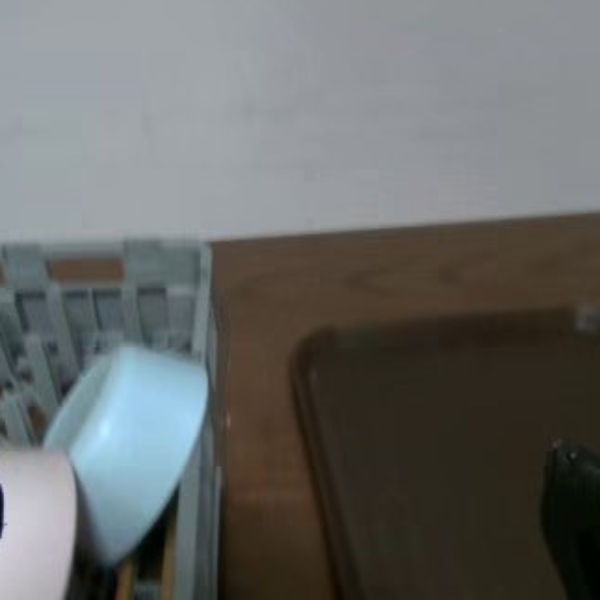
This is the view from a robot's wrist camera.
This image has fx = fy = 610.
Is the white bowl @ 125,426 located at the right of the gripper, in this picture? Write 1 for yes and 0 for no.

0

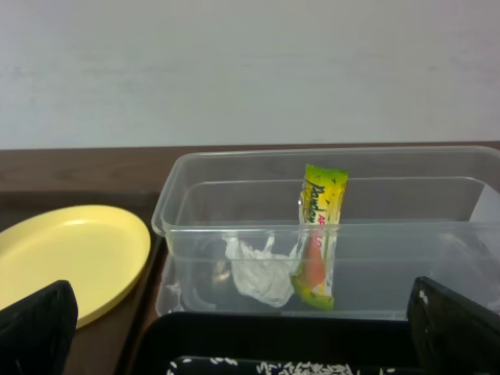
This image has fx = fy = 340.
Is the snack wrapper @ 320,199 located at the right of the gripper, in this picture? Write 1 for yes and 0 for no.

1

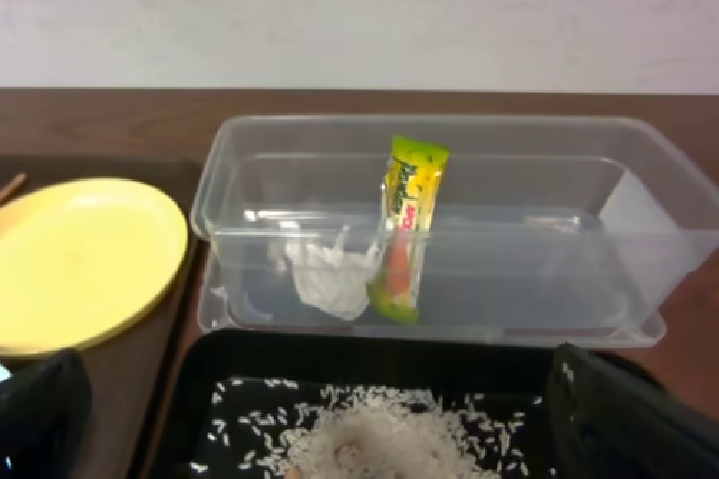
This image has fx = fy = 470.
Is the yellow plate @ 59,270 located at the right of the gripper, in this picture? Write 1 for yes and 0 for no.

0

